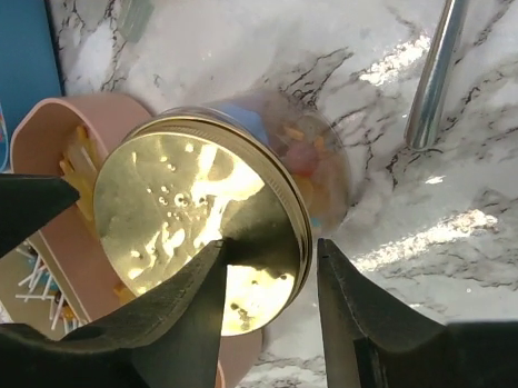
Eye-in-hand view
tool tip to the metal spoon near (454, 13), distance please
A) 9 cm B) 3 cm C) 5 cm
A) 9 cm
